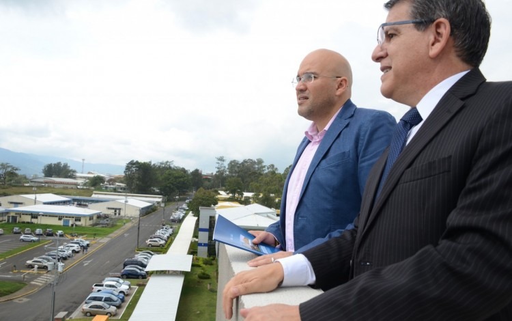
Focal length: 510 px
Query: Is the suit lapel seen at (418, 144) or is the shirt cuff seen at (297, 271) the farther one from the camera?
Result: Depth comparison of the suit lapel seen at (418, 144) and the shirt cuff seen at (297, 271): the farther is the shirt cuff.
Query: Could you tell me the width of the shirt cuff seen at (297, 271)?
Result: From the image, the width of the shirt cuff seen at (297, 271) is estimated at 9.4cm.
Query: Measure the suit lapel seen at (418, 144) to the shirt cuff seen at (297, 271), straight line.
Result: A straight line from the suit lapel seen at (418, 144) to the shirt cuff seen at (297, 271) would be 37.3cm long.
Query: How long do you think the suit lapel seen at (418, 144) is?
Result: The longest visible dimension of the suit lapel seen at (418, 144) is 36.0cm.
